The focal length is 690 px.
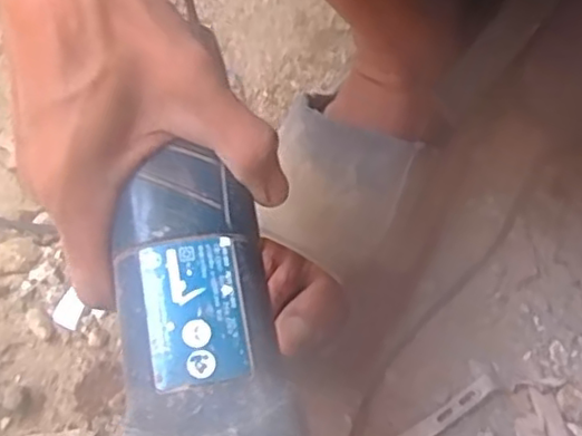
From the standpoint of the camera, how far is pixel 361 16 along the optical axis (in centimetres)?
36.4

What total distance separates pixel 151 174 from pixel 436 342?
244 millimetres

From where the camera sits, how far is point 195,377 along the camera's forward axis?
24.8 cm

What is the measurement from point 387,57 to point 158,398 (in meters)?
0.24

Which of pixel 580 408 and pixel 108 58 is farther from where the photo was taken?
pixel 580 408

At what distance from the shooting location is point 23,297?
0.46 m

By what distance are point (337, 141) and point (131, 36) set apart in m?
0.18

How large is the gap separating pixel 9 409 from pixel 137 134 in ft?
0.77

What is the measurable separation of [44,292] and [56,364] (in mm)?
50

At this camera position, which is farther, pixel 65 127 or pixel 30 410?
pixel 30 410

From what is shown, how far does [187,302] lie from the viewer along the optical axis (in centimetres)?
26.0

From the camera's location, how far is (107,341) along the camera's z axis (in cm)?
45.1

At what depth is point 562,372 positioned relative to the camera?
0.43 metres

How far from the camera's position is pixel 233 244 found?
0.27 metres

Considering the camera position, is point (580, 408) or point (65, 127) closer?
point (65, 127)

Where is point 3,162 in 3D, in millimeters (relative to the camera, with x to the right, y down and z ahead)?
(-207, -38, 506)

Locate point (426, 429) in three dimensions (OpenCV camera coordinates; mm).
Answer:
(83, 131, 416)

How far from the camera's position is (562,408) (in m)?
0.42

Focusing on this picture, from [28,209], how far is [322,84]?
0.23m

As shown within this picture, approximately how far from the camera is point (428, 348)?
0.44 meters

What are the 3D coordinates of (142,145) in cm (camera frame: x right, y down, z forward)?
(-5.9, -2.7, 27.7)
